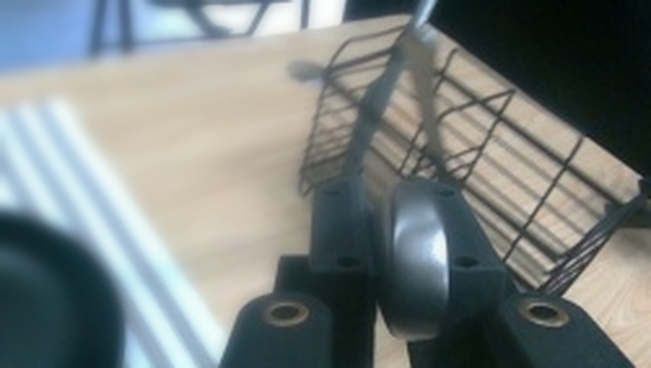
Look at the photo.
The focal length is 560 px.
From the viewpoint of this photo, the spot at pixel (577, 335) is 6.7cm away.
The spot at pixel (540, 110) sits 67.6cm from the camera.
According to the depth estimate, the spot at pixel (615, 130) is 139.5cm from the camera.
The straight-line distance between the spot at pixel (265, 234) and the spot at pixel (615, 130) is 124.4cm.
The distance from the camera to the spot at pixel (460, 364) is 8.2cm.
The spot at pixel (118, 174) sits 44.3cm from the camera.
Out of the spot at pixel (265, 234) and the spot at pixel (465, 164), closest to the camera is the spot at pixel (265, 234).
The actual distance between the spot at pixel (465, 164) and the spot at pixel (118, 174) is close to 31.8cm.
